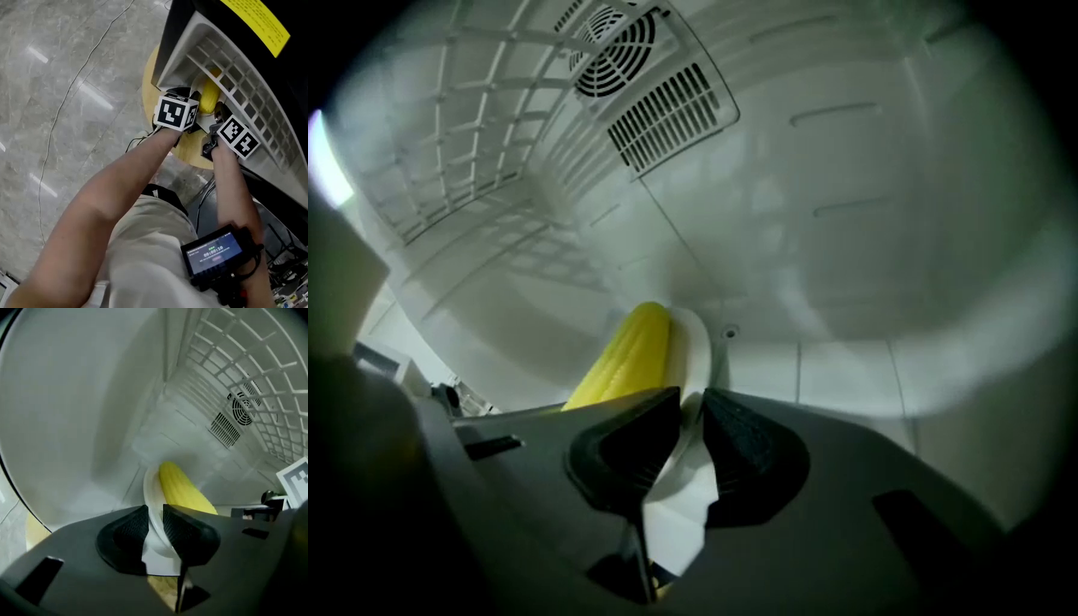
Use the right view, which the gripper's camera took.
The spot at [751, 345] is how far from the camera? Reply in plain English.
The spot at [751, 345] sits 5.6 inches from the camera.
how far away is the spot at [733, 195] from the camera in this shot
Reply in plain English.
The depth of the spot at [733, 195] is 4.6 inches.
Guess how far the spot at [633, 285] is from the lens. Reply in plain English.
The depth of the spot at [633, 285] is 8.8 inches.
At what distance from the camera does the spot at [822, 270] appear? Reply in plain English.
The estimated depth of the spot at [822, 270] from the camera is 4.7 inches.
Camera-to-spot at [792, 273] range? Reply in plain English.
From the viewpoint of this photo, the spot at [792, 273] is 5.3 inches away.
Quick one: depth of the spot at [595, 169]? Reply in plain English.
In this image, the depth of the spot at [595, 169] is roughly 5.3 inches.
